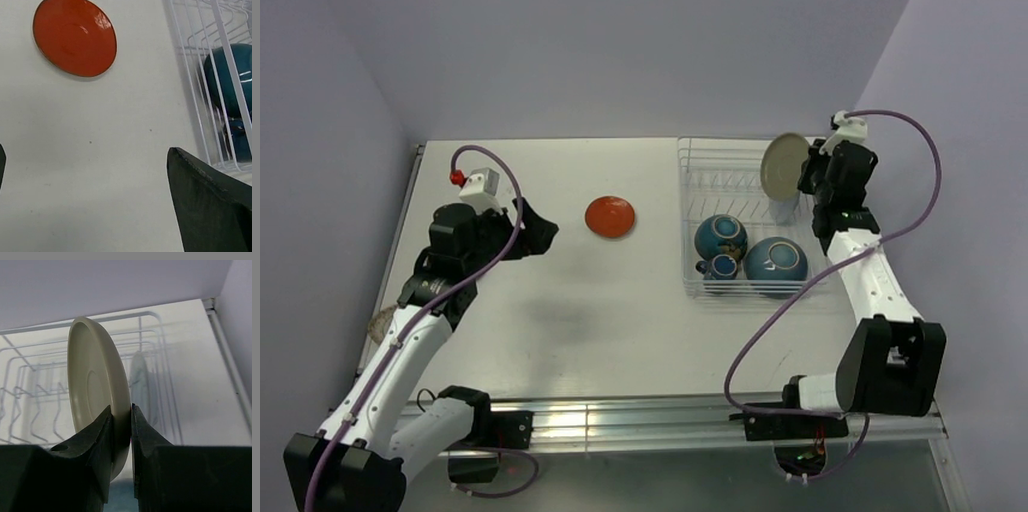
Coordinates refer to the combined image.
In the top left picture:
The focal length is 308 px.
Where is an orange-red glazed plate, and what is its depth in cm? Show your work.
Location: (75, 34)
Edge pixels: (34, 15), (115, 55)
Size in pixels = √((115 − 34)² + (55 − 15)²) = 90 px
Actual size ≈ 12.0 cm
Distance from the camera = focal length × actual size ÷ size in pixels = 308 × 12.0 ÷ 90 = 41.1 cm
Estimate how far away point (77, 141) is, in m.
0.388
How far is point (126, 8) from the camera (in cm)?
48.2
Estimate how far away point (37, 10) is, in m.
0.392
